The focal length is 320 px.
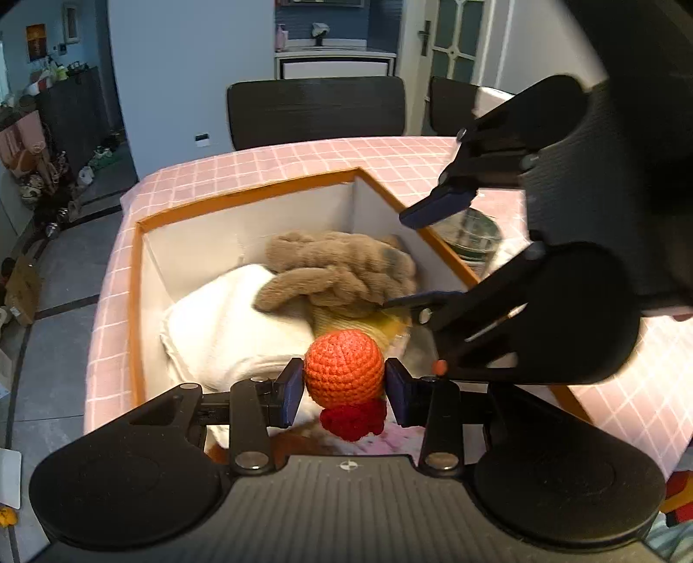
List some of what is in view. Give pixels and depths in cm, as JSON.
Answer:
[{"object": "plush", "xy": [342, 269], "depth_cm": 21.4}, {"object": "orange-rimmed box", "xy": [243, 195], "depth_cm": 26.6}, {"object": "round tin", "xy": [472, 234], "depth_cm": 21.6}, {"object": "orange crochet ball", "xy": [344, 367], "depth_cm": 13.9}, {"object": "pink checked tablecloth", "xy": [303, 156], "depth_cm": 56.4}]

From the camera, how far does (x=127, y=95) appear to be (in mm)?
1194

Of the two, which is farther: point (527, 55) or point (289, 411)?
point (527, 55)

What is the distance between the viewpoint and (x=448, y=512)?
4.4 cm

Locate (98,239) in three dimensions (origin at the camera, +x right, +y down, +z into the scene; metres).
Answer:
(-1.419, -0.292, 1.414)

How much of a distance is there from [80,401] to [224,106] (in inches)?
62.43

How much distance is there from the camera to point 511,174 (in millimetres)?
111

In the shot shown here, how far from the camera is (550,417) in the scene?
2.73 inches

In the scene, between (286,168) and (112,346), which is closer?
(112,346)

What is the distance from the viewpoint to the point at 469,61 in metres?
1.24

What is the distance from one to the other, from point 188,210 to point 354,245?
5.93 inches

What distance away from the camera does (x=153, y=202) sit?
445 millimetres

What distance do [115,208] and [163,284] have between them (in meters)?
1.97

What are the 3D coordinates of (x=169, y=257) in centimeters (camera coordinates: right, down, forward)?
(-16.5, -3.1, 26.3)

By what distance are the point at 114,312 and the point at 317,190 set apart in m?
0.26

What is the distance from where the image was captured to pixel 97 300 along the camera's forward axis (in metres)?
1.13

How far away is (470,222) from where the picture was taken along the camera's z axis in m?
0.22

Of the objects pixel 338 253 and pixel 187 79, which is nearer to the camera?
pixel 338 253
